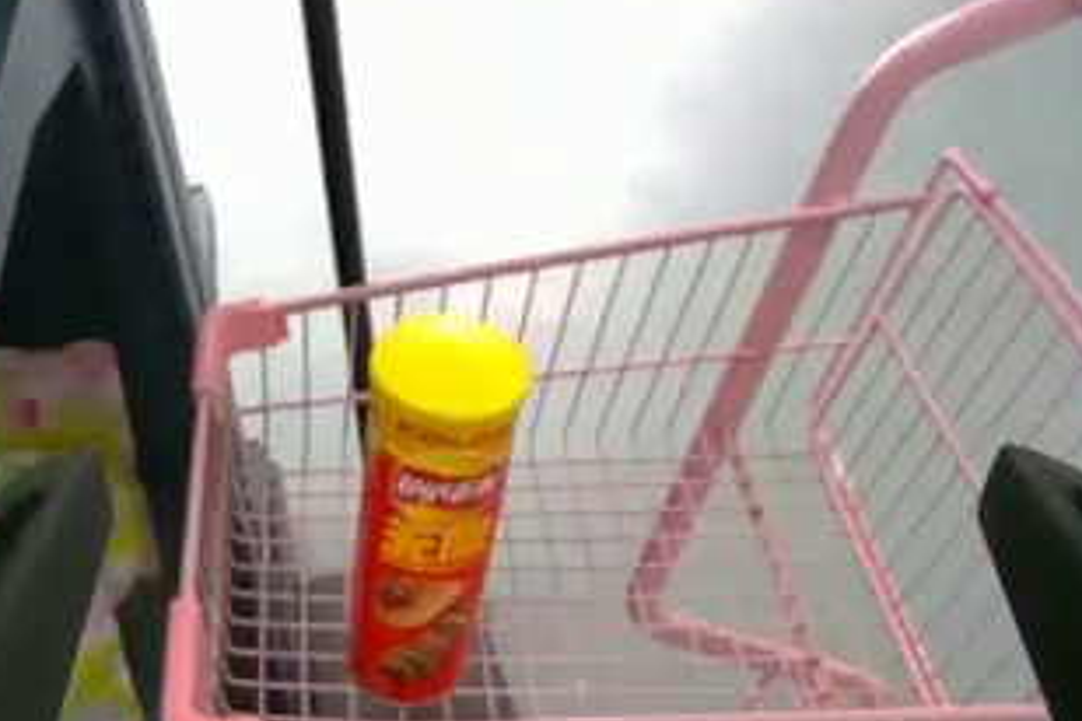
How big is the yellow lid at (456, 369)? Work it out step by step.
Physical size: about 6.5 cm
Edges: (377, 360), (530, 379)
Size in pixels = sqrt((530 - 377)^2 + (379 - 360)^2) = 154 px
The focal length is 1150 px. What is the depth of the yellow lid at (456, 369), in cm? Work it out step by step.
Depth = focal length * physical size / size in pixels = 1150 * 6.5 / 154 = 48.5 cm
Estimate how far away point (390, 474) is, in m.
0.50
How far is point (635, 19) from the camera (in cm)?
242.1
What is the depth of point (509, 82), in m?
2.26
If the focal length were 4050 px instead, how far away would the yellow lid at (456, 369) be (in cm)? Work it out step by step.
Depth = focal length * physical size / size in pixels = 4050 * 6.5 / 154 = 170.9 cm
